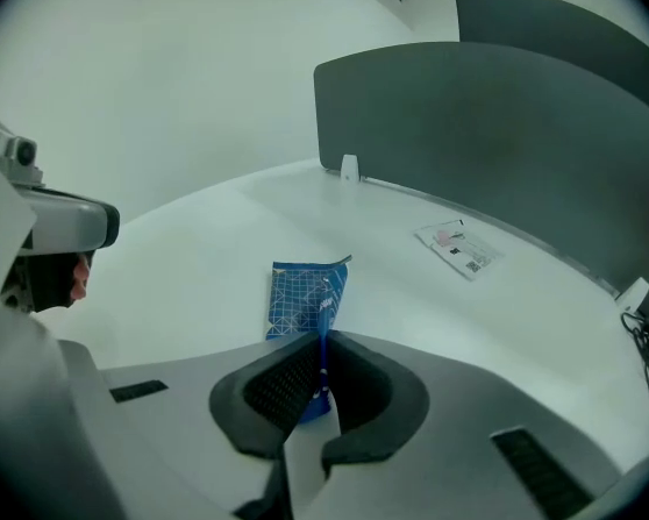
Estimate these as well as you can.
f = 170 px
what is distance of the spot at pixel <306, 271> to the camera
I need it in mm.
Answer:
Approximately 151 mm.
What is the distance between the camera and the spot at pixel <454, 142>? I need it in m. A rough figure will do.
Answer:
Approximately 0.18 m.
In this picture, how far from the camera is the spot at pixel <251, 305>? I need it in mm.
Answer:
Approximately 143 mm.
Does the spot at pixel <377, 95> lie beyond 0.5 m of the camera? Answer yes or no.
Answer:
No.
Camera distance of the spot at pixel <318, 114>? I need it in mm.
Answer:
Approximately 321 mm.
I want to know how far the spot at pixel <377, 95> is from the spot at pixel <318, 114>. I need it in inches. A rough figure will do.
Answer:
Approximately 6 in.
